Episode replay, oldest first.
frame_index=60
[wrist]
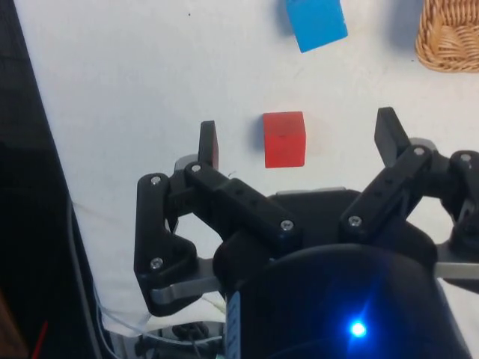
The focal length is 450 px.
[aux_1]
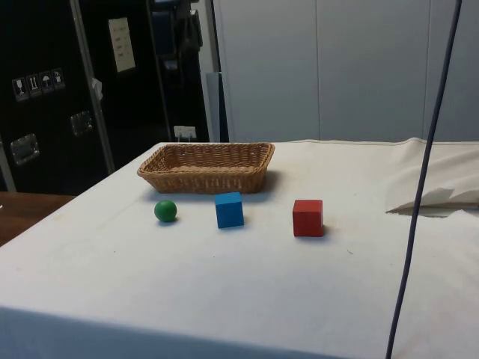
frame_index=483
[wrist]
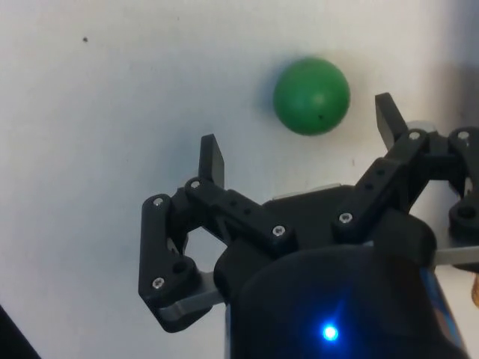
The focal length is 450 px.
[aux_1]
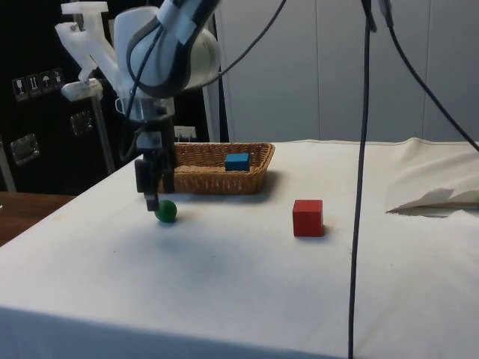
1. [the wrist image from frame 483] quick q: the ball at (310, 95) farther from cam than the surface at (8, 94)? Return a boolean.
False
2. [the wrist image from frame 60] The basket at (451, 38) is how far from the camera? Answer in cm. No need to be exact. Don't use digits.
Forty-six centimetres
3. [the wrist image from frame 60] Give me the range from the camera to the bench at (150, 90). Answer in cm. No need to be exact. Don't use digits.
Fifty-five centimetres
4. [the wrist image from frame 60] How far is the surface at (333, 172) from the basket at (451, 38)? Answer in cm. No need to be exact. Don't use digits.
Twenty-three centimetres
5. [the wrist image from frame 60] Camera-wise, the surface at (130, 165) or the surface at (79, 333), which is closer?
The surface at (130, 165)
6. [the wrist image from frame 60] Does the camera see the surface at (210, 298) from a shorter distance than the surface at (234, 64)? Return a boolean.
False
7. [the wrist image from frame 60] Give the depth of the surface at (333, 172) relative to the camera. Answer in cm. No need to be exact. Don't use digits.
Sixty-three centimetres
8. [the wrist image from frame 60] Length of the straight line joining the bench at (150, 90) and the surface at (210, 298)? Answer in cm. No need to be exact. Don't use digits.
Forty-three centimetres
